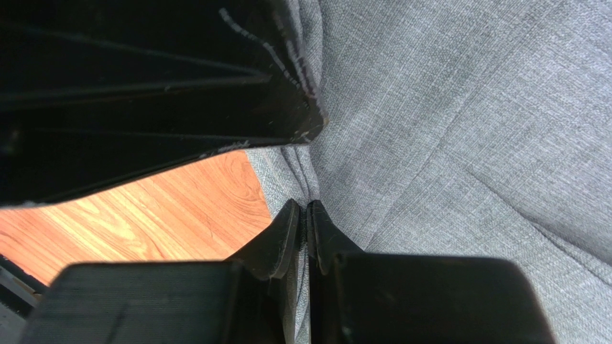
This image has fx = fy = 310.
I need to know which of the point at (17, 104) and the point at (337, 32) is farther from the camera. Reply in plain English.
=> Checking the point at (17, 104) against the point at (337, 32), the farther from the camera turns out to be the point at (337, 32).
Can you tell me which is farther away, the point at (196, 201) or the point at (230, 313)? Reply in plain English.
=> Comparing the point at (196, 201) with the point at (230, 313), the object at greater depth is the point at (196, 201).
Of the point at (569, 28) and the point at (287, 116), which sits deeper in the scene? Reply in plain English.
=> Seen from the camera, of the point at (569, 28) and the point at (287, 116) the further one is the point at (569, 28).
